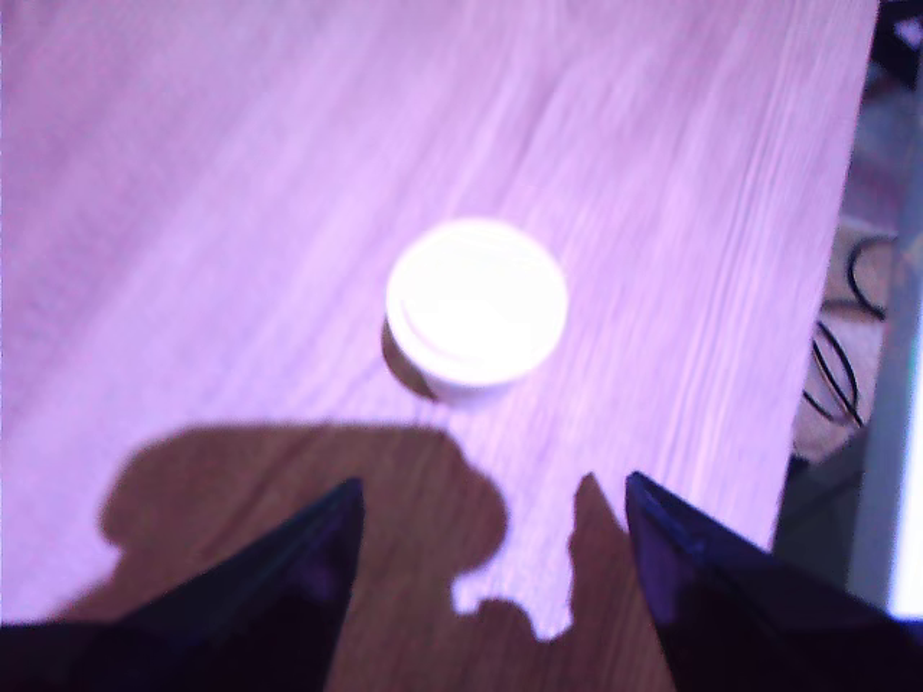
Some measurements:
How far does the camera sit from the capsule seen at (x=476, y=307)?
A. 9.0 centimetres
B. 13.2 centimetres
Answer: B.
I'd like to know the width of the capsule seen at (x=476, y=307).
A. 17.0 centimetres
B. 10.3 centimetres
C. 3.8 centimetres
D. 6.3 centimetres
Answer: C.
